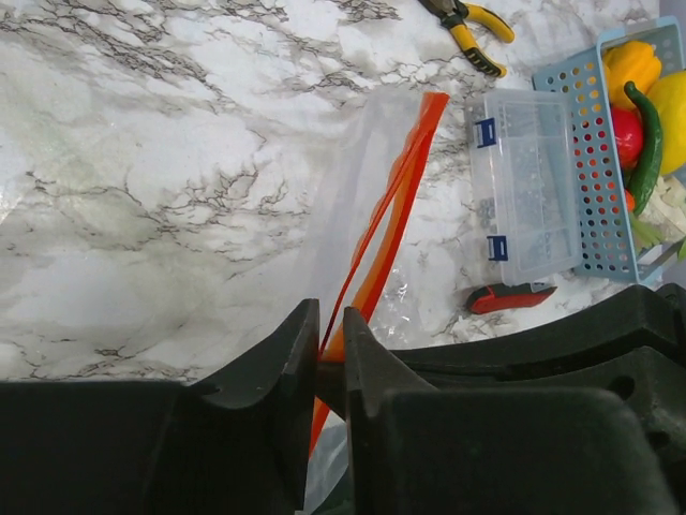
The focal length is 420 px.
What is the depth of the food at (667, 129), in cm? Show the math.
Actual size ~ 11.5 cm
Edges: (667, 76), (667, 173)
Apparent size = 173 - 76 = 97 px
Depth = focal length * actual size / apparent size = 420 * 11.5 / 97 = 49.8 cm
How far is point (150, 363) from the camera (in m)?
0.295
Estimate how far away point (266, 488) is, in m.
0.068
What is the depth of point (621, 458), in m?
0.029
